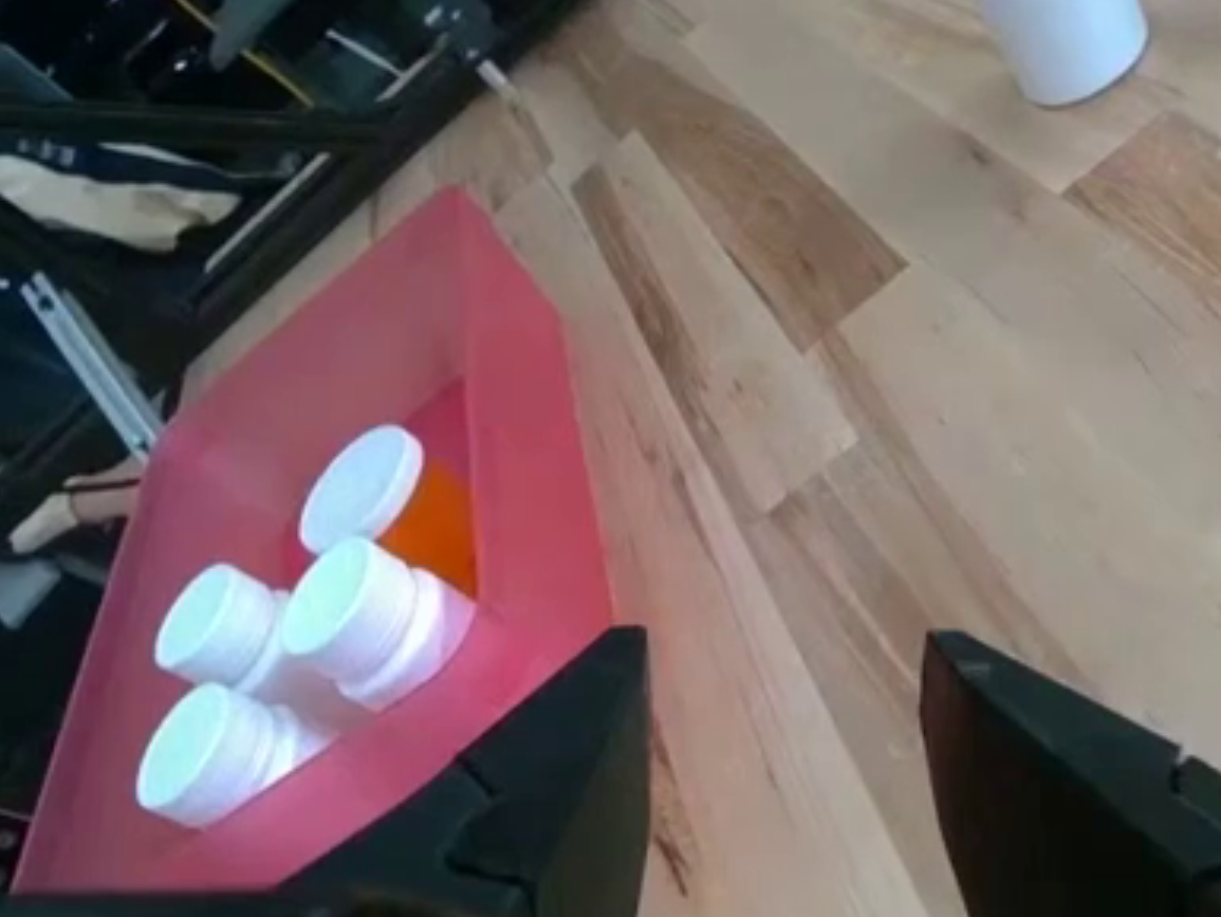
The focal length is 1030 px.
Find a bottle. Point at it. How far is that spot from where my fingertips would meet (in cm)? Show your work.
Where the fingertips would meet: pixel (800, 661), depth: about 10.9 cm
Bottle: pixel (378, 617), depth: about 27.0 cm
Ahead = object depth - fingertip depth = 27.0 - 10.9 = 16.1 cm
Right of the fingertips: about -9.6 cm
Down from the fingertips: about 1.6 cm
Distance = sqrt(ahead^2 + right^2 + down^2) = sqrt(16.1^2 + (-9.6)^2 + 1.6^2) = 18.8 cm
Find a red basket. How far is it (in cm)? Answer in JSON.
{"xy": [420, 347], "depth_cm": 45.3}
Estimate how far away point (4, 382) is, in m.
1.431
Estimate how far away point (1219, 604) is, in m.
0.208
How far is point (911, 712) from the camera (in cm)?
23.7
